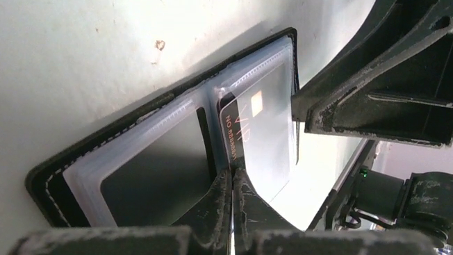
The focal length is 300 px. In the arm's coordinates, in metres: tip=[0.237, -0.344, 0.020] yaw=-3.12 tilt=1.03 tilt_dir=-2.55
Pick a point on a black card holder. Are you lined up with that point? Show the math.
Black card holder: at (47, 187)
Where the gripper would land if it went straight down: (212, 167)
Gap right in the image ≈ -0.077 m
Gap up in the image ≈ 0.029 m (measured in the arm's xy plane; from this camera angle, the point appears below the landing spot)
Image right, in the arm's axes = (cos(yaw), sin(yaw)) = (cos(-3.12), sin(-3.12)) = (-1.000, -0.022)
Image up, in the arm's axes = (-sin(yaw), cos(yaw)) = (0.022, -1.000)
Move = gap right × image right + gap up × image up = -0.077 × (-1.000, -0.022) + 0.029 × (0.022, -1.000) = (0.078, -0.027) m
Goal = tip + move = (0.237, -0.344) + (0.078, -0.027) = (0.315, -0.371) m
Distance to move = √(0.078² + (-0.027)²) = 0.083 m
Lined up (within 0.02 m)? 0.083 ≥ 0.02, so no
